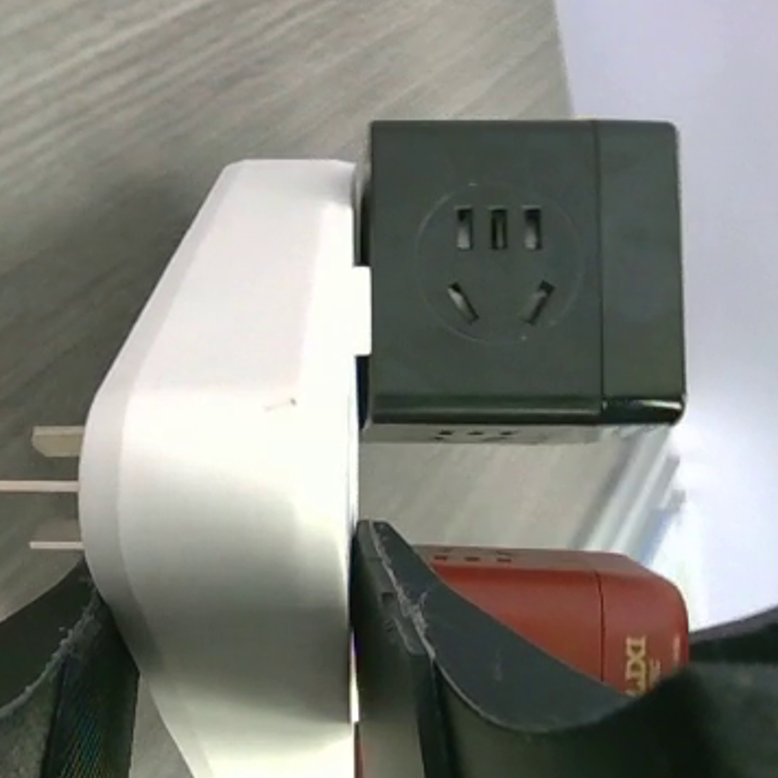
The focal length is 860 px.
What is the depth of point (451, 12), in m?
0.299
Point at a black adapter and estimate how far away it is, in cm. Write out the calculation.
Location: (519, 241)
Endpoints: (373, 283), (681, 278)
Apparent size = √((681 − 373)² + (283 − 278)²) = 308 px
Physical size ≈ 5.3 cm
Distance from the camera = focal length × physical size ÷ apparent size = 860 × 5.3 ÷ 308 = 14.8 cm
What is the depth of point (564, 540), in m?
0.418
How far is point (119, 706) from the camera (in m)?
0.116
